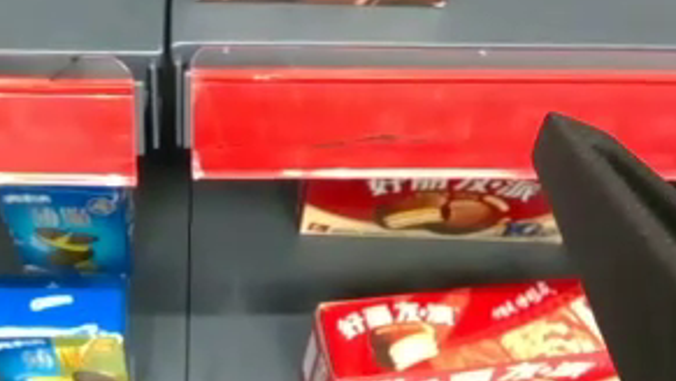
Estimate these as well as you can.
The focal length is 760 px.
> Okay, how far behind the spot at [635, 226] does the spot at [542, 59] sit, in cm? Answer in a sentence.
Seen from the camera, the spot at [542, 59] lies further off than the spot at [635, 226] by about 17.7cm.
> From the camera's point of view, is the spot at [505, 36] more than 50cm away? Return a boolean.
false
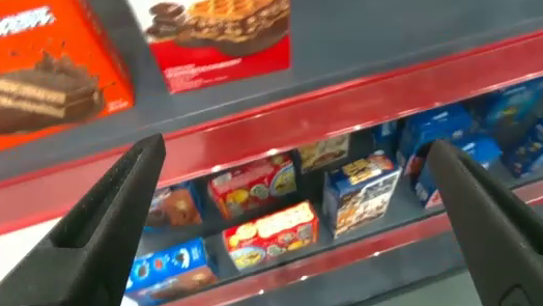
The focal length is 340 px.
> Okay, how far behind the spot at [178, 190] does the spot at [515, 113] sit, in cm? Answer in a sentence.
Seen from the camera, the spot at [515, 113] lies further off than the spot at [178, 190] by about 9.0cm.
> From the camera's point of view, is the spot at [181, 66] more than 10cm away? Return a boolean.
true
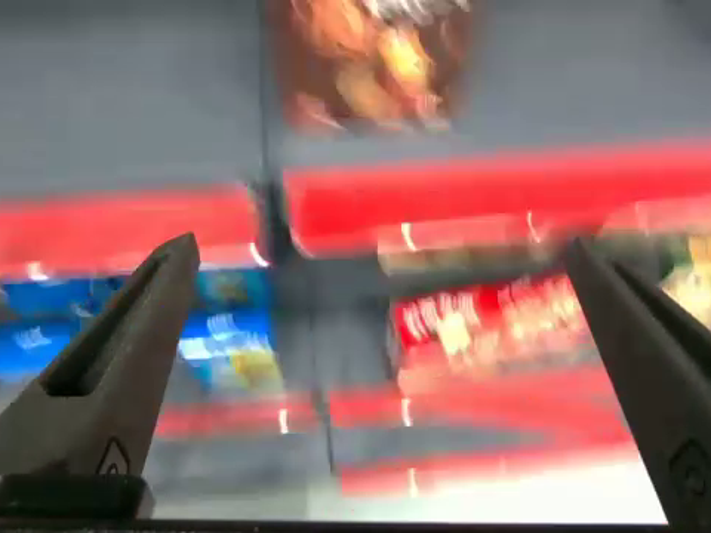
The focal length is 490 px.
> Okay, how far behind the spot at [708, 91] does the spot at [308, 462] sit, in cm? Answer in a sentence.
Seen from the camera, the spot at [308, 462] lies further off than the spot at [708, 91] by about 42.3cm.
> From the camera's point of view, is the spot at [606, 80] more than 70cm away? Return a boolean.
false
